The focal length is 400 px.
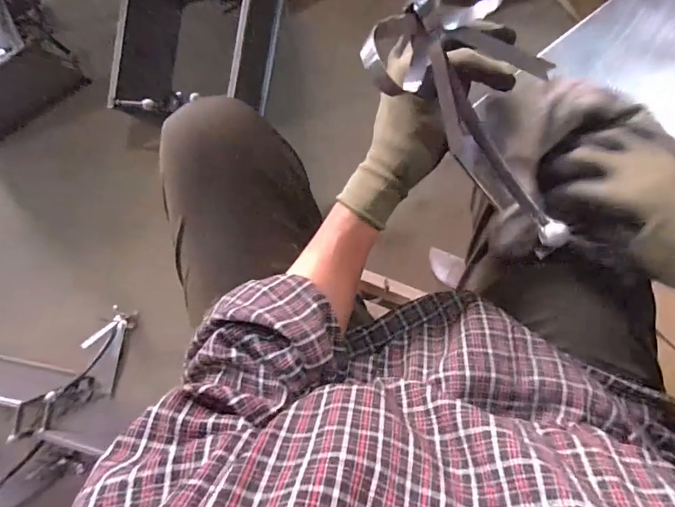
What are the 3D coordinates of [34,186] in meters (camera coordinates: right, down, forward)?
(-0.940, -0.215, 1.314)

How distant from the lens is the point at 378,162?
1.046 feet

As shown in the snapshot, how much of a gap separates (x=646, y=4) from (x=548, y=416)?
36.0cm

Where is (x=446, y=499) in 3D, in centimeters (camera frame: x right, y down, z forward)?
(5.7, 12.4, 20.8)

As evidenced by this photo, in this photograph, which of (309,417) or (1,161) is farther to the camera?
(1,161)

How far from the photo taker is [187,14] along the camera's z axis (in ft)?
2.726

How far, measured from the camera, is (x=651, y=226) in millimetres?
251

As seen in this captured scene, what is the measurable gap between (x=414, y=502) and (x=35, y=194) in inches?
60.60

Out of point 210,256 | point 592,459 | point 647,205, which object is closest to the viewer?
point 592,459

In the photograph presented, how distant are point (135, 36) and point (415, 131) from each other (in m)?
0.679

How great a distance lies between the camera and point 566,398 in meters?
0.274

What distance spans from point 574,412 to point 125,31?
0.855 meters

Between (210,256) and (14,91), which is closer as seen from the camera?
(210,256)

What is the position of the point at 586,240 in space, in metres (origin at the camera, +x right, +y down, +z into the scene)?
(0.200, -0.011, 0.303)

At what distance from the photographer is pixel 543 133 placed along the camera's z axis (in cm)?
29.4

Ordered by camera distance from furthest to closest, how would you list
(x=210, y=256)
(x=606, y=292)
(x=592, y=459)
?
(x=210, y=256)
(x=606, y=292)
(x=592, y=459)

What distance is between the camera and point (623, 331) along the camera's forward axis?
12.51 inches

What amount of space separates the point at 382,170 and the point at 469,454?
0.205 metres

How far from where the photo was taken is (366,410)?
0.241 metres

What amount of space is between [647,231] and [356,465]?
0.238 metres

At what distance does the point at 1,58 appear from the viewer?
736 mm

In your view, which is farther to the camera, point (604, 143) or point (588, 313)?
point (588, 313)

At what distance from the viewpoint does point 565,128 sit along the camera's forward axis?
11.72 inches
